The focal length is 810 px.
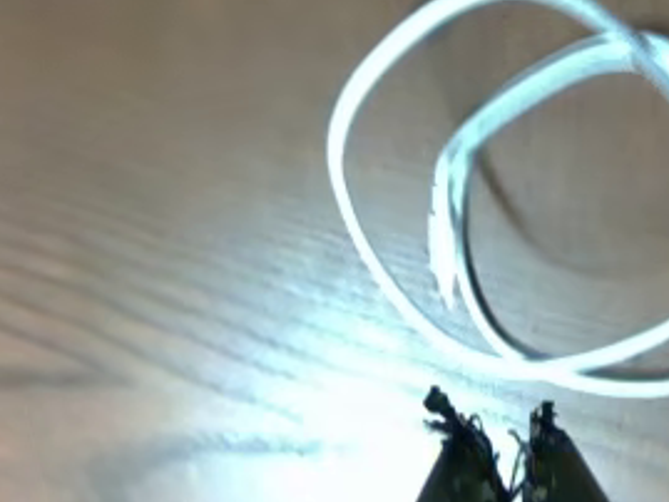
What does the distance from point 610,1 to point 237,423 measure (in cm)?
17.2

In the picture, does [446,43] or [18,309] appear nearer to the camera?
[446,43]

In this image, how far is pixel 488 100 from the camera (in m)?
0.23

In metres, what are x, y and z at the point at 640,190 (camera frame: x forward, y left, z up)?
(0.215, -0.085, 0.017)

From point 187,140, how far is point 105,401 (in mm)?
91

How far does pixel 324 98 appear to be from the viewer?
241 millimetres

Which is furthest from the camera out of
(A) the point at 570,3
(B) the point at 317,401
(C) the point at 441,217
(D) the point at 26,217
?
(D) the point at 26,217

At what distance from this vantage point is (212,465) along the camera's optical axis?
0.28 m

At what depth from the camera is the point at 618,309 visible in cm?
22.3

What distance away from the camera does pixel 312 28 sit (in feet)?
0.78

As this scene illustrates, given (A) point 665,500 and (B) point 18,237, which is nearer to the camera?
(A) point 665,500

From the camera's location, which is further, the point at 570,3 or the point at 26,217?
the point at 26,217

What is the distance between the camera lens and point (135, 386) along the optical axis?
0.916ft

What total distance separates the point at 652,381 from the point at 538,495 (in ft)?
0.55

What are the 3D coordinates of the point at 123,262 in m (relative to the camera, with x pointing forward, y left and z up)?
(0.272, 0.065, -0.003)

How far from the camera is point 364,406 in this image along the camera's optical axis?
254mm

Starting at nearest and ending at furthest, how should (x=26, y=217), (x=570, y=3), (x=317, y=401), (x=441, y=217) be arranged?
(x=570, y=3), (x=441, y=217), (x=317, y=401), (x=26, y=217)

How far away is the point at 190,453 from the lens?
27.7cm

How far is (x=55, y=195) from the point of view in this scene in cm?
27.6

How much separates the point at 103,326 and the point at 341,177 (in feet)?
0.31

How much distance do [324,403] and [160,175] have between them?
3.42 inches

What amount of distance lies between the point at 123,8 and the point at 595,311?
168 millimetres

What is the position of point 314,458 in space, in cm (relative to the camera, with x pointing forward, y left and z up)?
(26.3, 0.5, -6.5)
